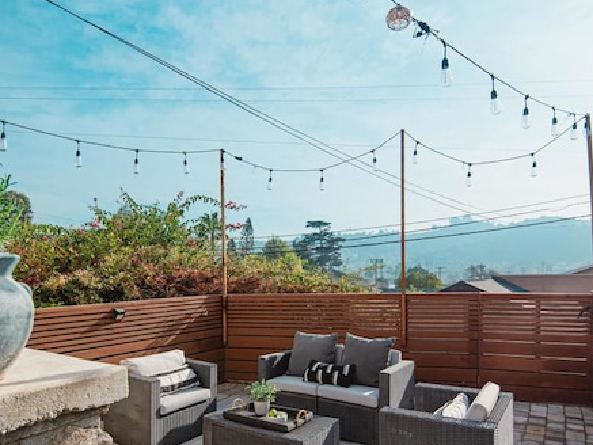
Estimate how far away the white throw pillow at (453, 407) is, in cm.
278.1
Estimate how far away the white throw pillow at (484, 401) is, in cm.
265.6
